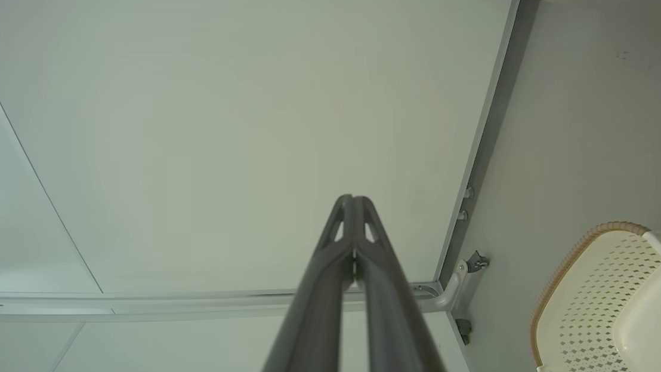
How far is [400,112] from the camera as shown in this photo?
2.371 ft

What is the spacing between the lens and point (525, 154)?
67.6cm

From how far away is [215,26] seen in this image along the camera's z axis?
2.014 feet

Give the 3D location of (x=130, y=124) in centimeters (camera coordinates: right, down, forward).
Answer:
(-48.1, -14.8, 71.1)

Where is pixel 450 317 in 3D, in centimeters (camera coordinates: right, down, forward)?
(38.2, 41.9, 92.1)

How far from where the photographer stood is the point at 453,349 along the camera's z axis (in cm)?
83.1

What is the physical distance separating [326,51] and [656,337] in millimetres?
755

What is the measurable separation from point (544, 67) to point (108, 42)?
3.083ft

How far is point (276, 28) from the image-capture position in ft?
2.031

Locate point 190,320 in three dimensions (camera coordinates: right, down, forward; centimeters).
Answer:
(-42.0, 40.6, 89.7)

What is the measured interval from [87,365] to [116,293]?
0.898 feet

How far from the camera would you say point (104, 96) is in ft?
2.212

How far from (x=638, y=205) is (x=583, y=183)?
107 mm

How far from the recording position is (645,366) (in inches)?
15.64

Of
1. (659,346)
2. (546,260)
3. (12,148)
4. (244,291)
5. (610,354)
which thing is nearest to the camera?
(659,346)

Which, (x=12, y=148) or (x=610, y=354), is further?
(x=12, y=148)

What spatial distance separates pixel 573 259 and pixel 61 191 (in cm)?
114.9

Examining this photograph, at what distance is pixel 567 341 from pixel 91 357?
1.107 m

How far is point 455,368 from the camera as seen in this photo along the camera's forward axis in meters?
0.788

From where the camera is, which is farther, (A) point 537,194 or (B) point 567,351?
(A) point 537,194

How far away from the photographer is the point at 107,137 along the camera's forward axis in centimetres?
72.8

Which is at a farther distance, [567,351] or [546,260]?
[546,260]

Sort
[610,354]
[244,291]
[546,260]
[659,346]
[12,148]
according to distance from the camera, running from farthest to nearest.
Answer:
[244,291], [12,148], [546,260], [610,354], [659,346]
